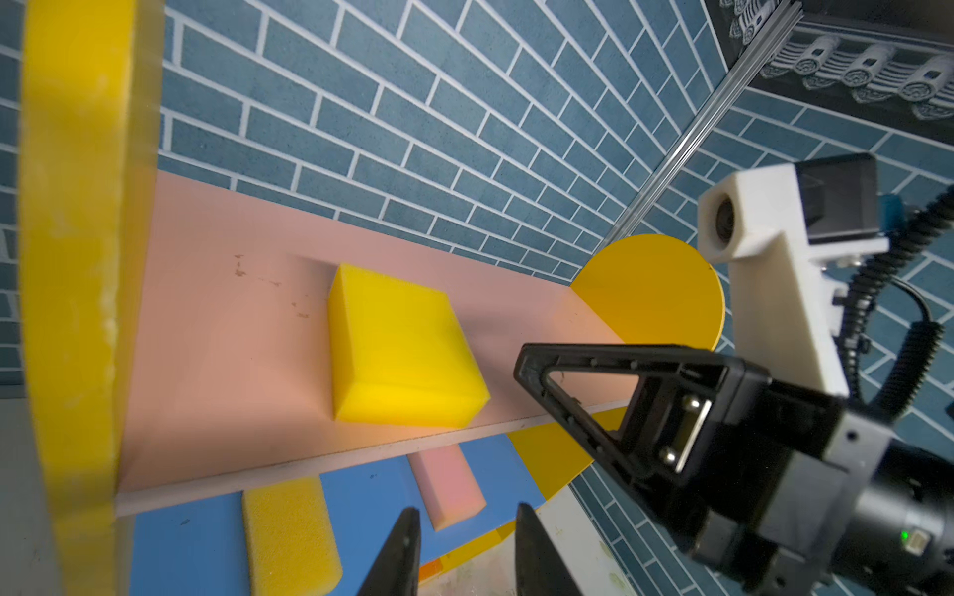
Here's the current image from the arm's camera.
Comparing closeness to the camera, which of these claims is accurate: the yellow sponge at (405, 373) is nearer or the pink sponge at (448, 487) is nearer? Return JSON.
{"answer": "the yellow sponge is nearer"}

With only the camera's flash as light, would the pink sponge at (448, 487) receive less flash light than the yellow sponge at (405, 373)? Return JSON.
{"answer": "yes"}

